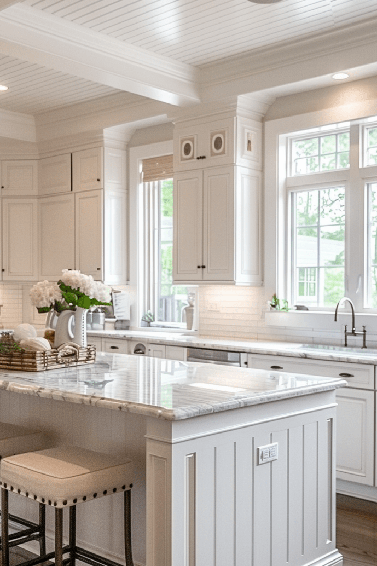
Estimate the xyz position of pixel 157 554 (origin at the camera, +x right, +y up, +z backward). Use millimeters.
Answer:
(-109, -967, -2357)

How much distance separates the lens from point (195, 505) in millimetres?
2390

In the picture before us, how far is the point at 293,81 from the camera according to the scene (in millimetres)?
4916

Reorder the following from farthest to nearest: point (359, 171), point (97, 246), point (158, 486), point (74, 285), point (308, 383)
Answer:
point (97, 246), point (359, 171), point (74, 285), point (308, 383), point (158, 486)

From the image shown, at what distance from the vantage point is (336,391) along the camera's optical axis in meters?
4.36

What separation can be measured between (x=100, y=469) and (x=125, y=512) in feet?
0.83

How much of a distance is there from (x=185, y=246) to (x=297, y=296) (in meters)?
1.02

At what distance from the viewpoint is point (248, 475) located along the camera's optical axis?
2.62m

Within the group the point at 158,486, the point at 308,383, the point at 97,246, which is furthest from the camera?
the point at 97,246

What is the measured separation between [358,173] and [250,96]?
1045mm

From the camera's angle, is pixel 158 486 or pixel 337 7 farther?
pixel 337 7

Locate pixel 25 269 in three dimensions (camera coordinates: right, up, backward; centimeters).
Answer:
(-171, 14, -699)

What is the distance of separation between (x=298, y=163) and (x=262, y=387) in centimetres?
309

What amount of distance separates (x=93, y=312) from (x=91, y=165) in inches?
56.0

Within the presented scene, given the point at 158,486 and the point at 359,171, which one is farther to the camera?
the point at 359,171

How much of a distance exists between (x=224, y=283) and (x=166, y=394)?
2.83m

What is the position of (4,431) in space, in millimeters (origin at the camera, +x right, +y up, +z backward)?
(-880, -711, -3164)

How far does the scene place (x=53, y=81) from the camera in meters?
5.56

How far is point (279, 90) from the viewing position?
16.8 ft

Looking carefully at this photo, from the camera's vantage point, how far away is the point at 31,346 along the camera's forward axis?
3.29 metres

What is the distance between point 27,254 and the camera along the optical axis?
6.99 metres

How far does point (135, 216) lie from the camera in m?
6.54

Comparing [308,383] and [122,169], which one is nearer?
[308,383]
